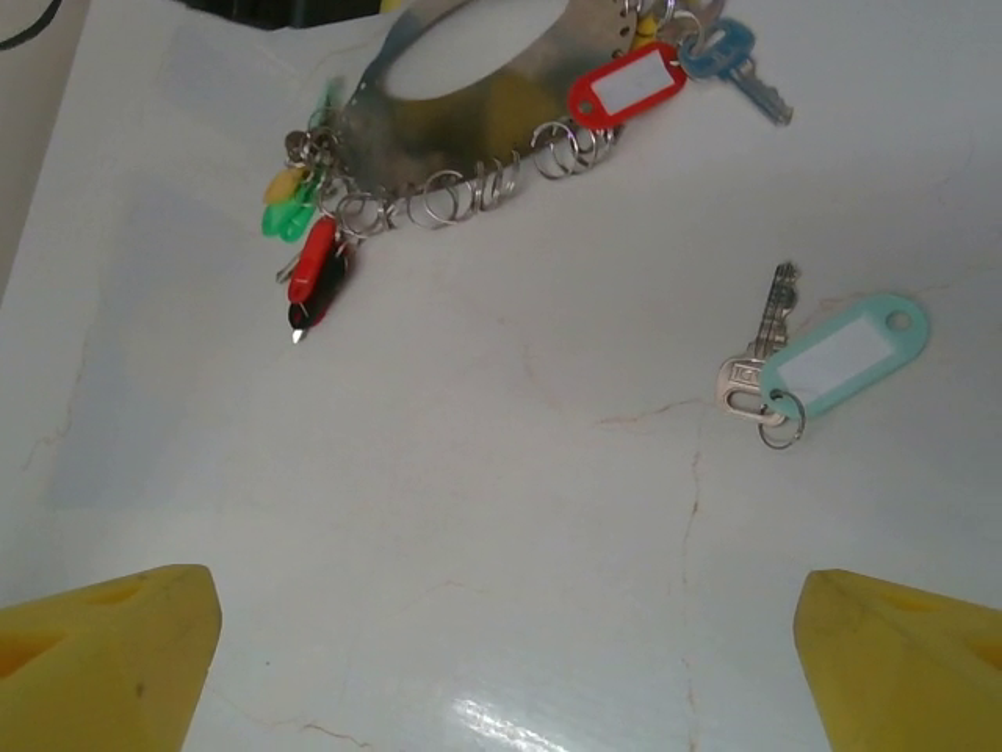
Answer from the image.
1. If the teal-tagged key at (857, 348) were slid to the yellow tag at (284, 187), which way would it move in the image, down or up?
Up.
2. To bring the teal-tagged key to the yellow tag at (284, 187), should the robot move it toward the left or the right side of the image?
Left.
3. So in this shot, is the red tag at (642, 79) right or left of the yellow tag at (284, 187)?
Right.
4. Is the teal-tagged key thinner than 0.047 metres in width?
Yep.
